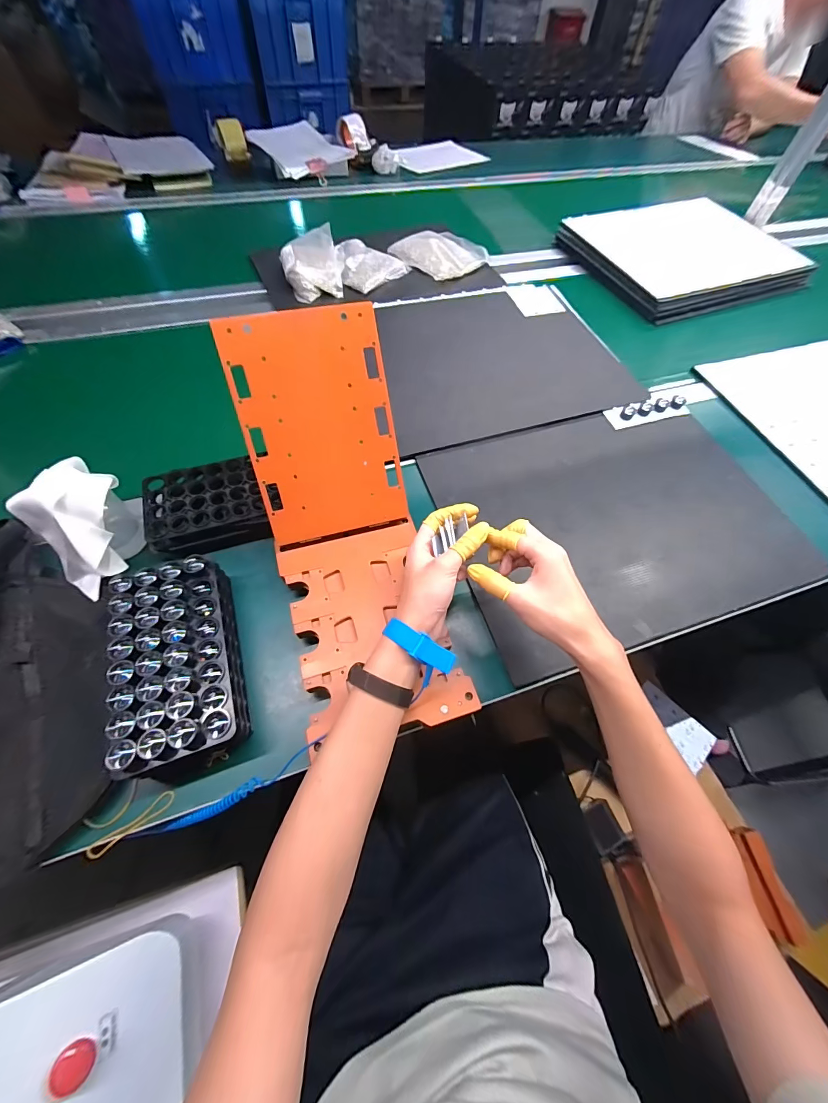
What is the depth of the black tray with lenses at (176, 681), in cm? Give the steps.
Edge pixels: (176, 560), (176, 767)
Actual size ≈ 21.1 cm
Apparent size = 767 - 560 = 207 px
Focal length ≈ 380 px
Distance from the camera = focal length × actual size / apparent size = 380 × 21.1 / 207 = 38.7 cm
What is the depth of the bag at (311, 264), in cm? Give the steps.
Edge pixels: (316, 228), (340, 298)
Actual size ≈ 15.2 cm
Apparent size = √((340 - 316)² + (298 - 228)²) = 74 px
Distance from the camera = focal length × actual size / apparent size = 380 × 15.2 / 74 = 78.1 cm
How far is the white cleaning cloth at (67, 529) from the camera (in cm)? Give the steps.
Edge pixels: (42, 470), (126, 568)
Actual size ≈ 14.1 cm
Apparent size = √((126 - 42)² + (568 - 470)²) = 129 px
Distance from the camera = focal length × actual size / apparent size = 380 × 14.1 / 129 = 41.5 cm
